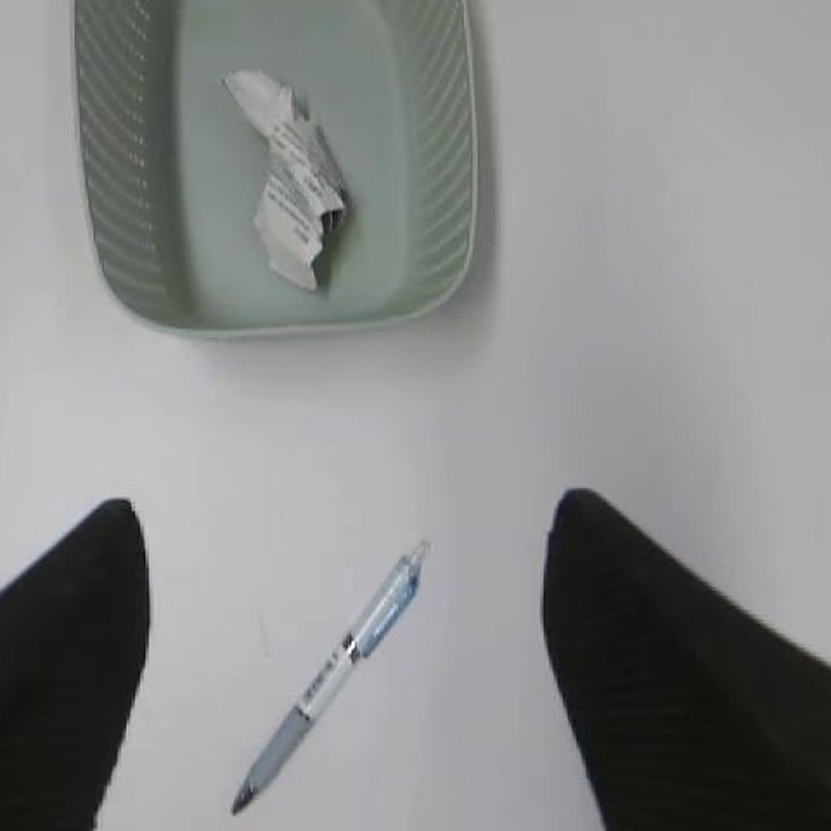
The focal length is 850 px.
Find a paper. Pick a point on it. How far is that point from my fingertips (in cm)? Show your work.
Where the fingertips would meet: at (351, 562), depth ≈ 12.1 cm
Paper: at (300, 208), depth ≈ 38.5 cm
Forward = object depth − fingertip depth = 38.5 − 12.1 = 26.4 cm
Right of the fingertips ≈ -2.6 cm
Down from the fingertips ≈ -10.5 cm
Distance = √(forward² + right² + down²) = √(26.4² + (-2.6)² + (-10.5)²) = 28.5 cm
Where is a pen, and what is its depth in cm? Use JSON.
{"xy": [397, 592], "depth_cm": 39.3}
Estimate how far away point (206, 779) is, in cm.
38.9
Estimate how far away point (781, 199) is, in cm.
42.4
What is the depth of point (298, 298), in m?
0.408
